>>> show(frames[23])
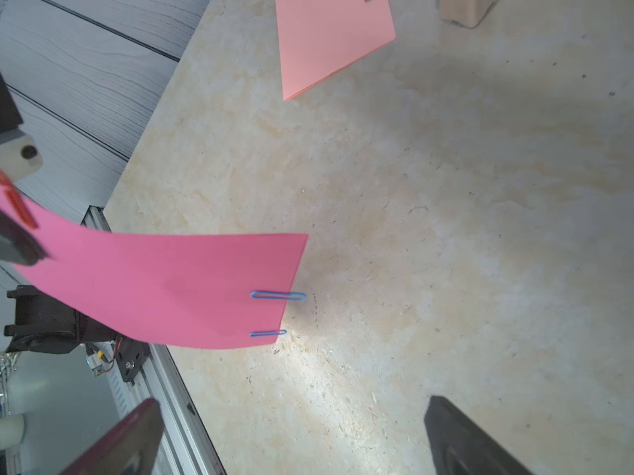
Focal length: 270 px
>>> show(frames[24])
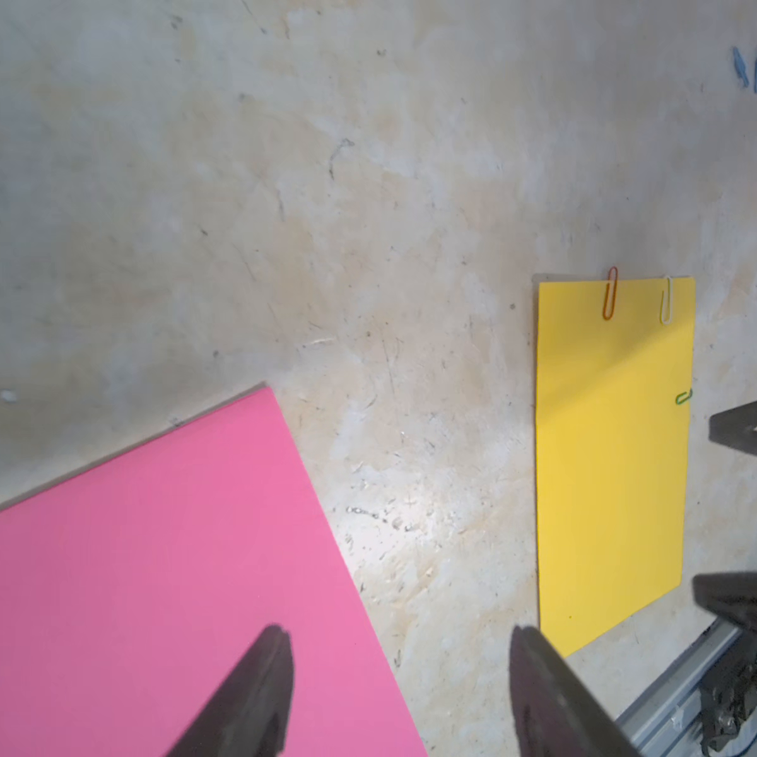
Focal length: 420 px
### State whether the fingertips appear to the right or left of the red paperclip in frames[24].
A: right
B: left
B

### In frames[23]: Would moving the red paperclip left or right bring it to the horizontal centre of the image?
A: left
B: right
B

